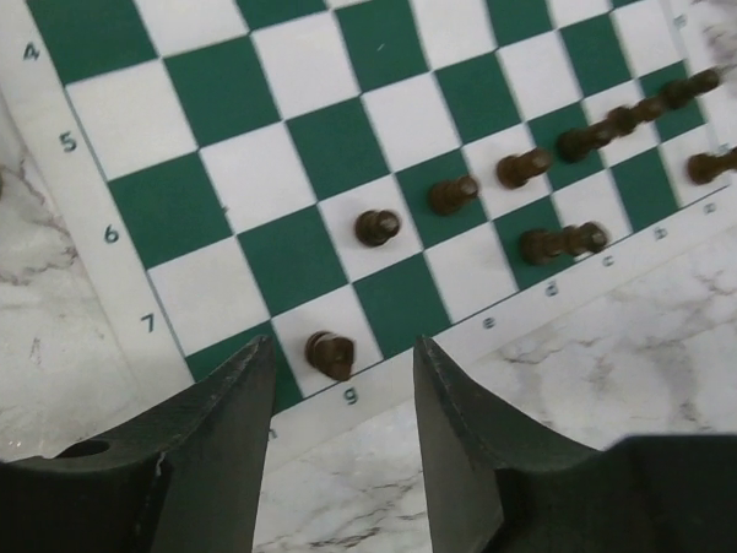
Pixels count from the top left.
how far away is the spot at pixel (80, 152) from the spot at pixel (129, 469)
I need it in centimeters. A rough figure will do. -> 18
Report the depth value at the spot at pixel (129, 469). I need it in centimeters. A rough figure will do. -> 6
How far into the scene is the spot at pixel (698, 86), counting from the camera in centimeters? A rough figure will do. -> 27
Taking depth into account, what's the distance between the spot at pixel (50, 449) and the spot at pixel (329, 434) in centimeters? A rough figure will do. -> 11
